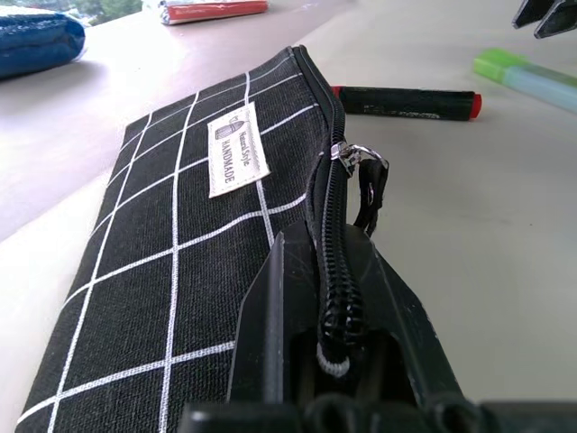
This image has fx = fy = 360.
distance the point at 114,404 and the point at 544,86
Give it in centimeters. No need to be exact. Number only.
31
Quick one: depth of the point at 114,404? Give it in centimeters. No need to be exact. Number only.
10
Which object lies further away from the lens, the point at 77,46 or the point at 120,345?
point at 77,46
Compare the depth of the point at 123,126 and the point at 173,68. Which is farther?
point at 173,68
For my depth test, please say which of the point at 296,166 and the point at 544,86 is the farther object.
point at 544,86
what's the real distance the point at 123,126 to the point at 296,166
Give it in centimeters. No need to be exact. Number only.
20
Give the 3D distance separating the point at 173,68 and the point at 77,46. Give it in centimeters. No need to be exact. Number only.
14
